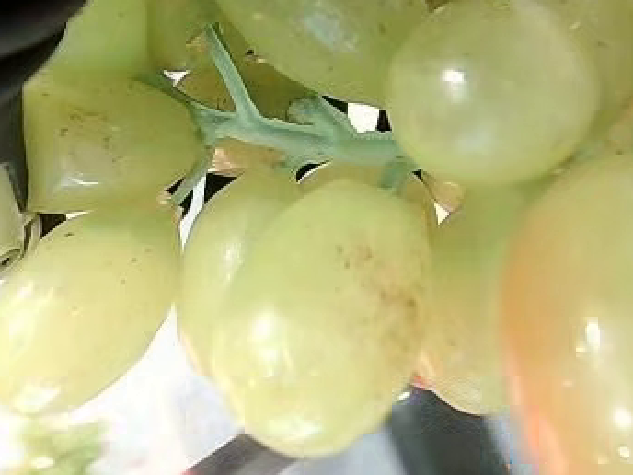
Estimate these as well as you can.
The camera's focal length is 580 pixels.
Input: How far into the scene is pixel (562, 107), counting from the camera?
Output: ~69 mm
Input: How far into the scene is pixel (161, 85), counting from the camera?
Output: ~91 mm
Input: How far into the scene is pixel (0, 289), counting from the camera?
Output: ~83 mm
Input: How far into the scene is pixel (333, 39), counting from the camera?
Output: ~73 mm
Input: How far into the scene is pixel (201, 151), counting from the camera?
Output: ~93 mm
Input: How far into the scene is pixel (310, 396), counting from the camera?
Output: ~75 mm
